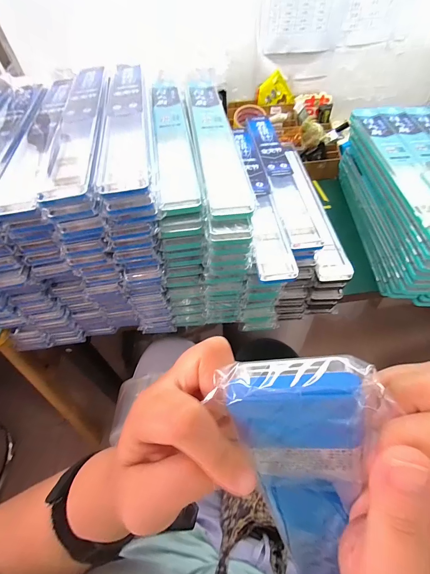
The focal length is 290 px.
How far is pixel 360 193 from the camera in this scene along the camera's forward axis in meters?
0.67

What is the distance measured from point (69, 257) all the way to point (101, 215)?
3.71 inches

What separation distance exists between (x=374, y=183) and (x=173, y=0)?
64.2 centimetres

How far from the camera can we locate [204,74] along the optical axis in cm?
62.7

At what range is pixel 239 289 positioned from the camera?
1.472 feet

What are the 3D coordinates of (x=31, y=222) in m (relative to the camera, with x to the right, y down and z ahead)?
(-0.218, -0.076, 0.344)

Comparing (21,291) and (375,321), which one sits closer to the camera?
(21,291)

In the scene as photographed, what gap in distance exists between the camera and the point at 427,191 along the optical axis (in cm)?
49.5

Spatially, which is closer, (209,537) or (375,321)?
(209,537)

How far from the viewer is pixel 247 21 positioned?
0.70 m

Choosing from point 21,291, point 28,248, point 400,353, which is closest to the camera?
point 28,248

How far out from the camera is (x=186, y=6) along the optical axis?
696 millimetres

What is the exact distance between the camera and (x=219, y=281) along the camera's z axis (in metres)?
0.44

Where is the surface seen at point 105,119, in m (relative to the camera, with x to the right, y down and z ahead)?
(-0.158, -0.241, 0.417)

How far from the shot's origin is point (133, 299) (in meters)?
0.47

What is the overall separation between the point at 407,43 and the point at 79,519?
3.721 ft

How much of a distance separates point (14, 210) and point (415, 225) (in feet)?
1.89

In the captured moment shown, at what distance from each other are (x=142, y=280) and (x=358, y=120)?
60.0 centimetres

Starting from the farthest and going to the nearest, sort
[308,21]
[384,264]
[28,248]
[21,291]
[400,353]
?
[400,353] > [308,21] > [384,264] > [21,291] > [28,248]

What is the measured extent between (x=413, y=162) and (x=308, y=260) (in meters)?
0.30

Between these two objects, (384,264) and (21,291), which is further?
(384,264)

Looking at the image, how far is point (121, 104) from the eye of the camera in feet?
1.45

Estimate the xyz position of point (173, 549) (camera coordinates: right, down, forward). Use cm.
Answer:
(-4.8, 30.4, 33.6)
